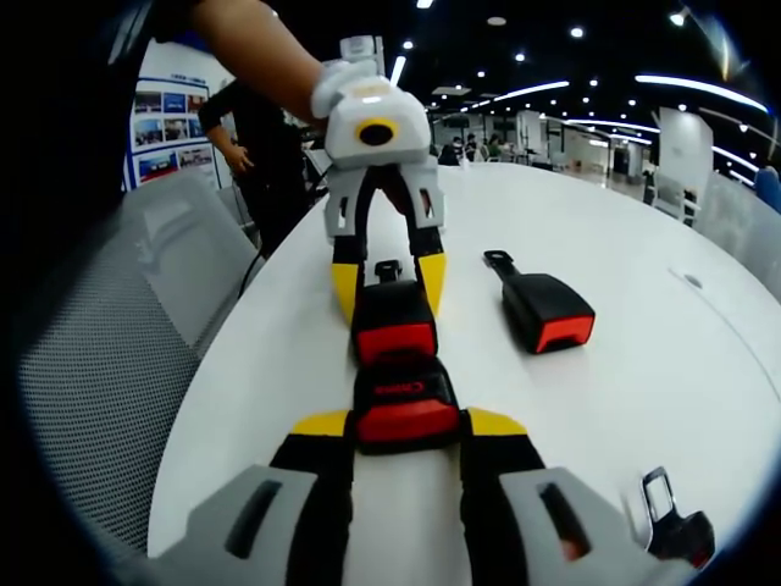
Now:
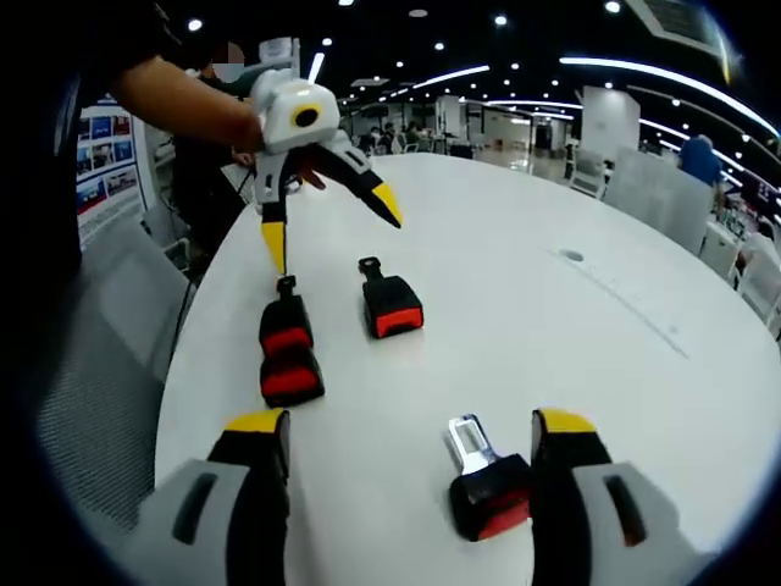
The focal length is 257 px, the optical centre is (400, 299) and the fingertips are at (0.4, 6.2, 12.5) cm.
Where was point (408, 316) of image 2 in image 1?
[577, 327]
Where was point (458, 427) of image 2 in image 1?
[646, 483]
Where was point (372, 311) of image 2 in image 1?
[535, 315]
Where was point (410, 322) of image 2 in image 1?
[575, 336]
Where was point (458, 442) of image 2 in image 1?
[645, 501]
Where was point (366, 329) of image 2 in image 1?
[513, 337]
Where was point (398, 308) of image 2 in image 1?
[567, 314]
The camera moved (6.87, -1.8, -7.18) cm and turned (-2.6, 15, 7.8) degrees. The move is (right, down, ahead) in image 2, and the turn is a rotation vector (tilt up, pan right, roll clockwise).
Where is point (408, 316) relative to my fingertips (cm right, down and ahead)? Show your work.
Match in image 1: (577, 327)
Lens distortion: too large to triangulate
Depth by eye ≈ 23.5 cm
Right of the camera = (x - centre x) · depth / focal length = (408 - 400) · 23.5 / 257 = 0.7 cm
Down from the camera = (y - centre y) · depth / focal length = (316 - 299) · 23.5 / 257 = 1.6 cm
Offset = (right, down, depth) - fingertips = (0.7, 1.6, 23.5) - (0.4, 6.2, 12.5) = (0.3, -4.6, 11.0) cm
If I closed now, would that point be between the fingertips? no
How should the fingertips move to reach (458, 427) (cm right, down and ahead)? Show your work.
Match in image 1: (646, 483)
Lens distortion: too large to triangulate
Depth by eye ≈ 16.0 cm
Right of the camera ≈ 4.0 cm
Down from the camera ≈ 9.0 cm
Offset = (right, down, depth) - fingertips = (4.0, 9.0, 16.0) - (0.4, 6.2, 12.5) = (3.6, 2.8, 3.5) cm
If I closed now, would that point be between the fingertips? no
